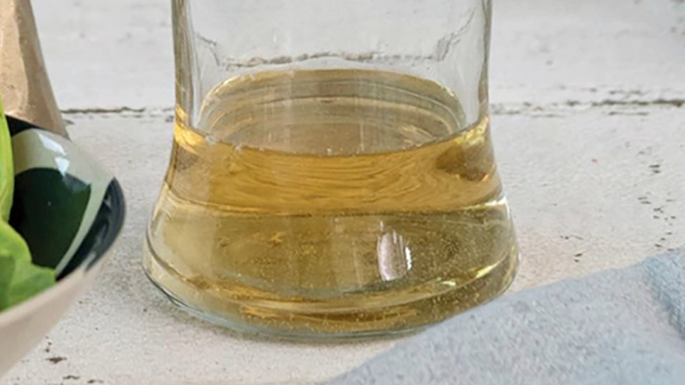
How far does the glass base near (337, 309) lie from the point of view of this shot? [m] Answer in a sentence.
Seen from the camera, the glass base near (337, 309) lies at a depth of 0.667 m.
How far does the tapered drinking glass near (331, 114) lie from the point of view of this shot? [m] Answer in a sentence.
Seen from the camera, the tapered drinking glass near (331, 114) lies at a depth of 0.676 m.
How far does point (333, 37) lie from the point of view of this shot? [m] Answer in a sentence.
Seen from the camera, point (333, 37) lies at a depth of 0.667 m.
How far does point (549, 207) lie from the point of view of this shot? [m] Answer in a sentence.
Seen from the camera, point (549, 207) lies at a depth of 0.745 m.
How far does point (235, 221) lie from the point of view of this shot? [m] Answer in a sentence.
Seen from the camera, point (235, 221) lies at a depth of 0.674 m.
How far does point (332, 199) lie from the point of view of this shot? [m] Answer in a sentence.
Seen from the camera, point (332, 199) lies at a depth of 0.665 m.
